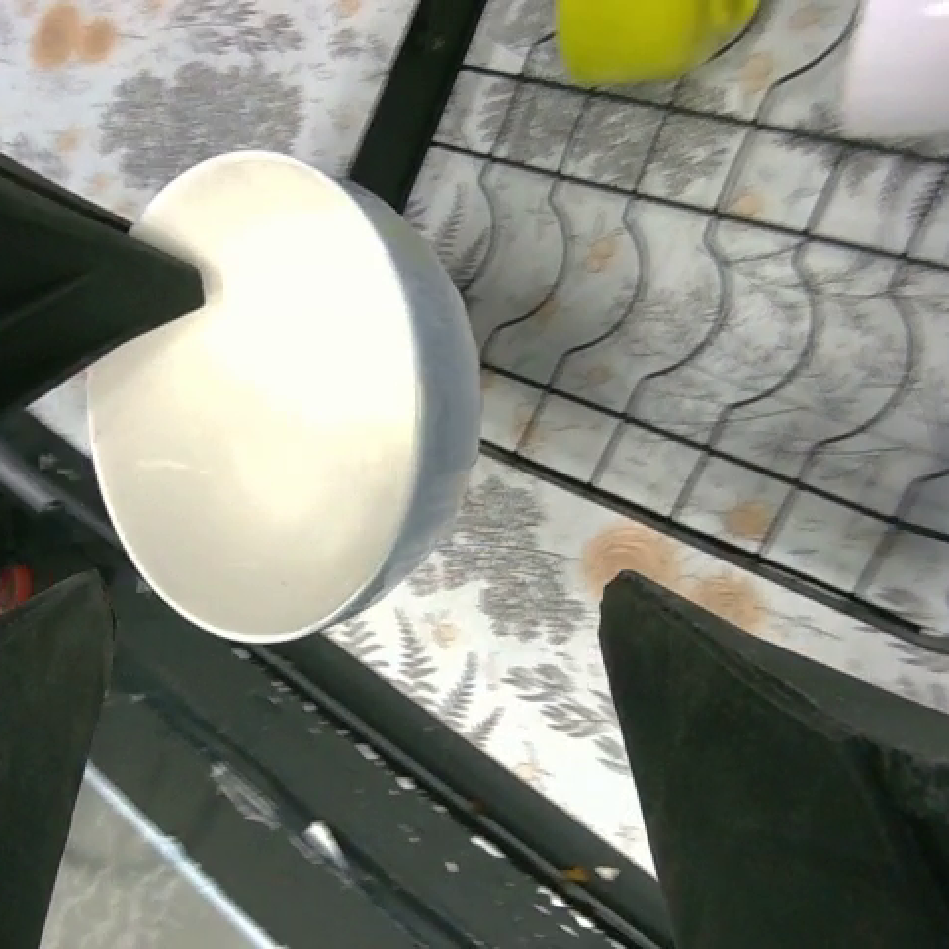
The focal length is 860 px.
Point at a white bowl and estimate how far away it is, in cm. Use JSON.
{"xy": [283, 414], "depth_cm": 25.7}
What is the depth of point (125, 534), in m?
0.240
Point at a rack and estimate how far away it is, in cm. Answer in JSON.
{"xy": [819, 327], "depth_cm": 34.5}
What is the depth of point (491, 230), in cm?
41.5
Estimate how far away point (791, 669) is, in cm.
9.7
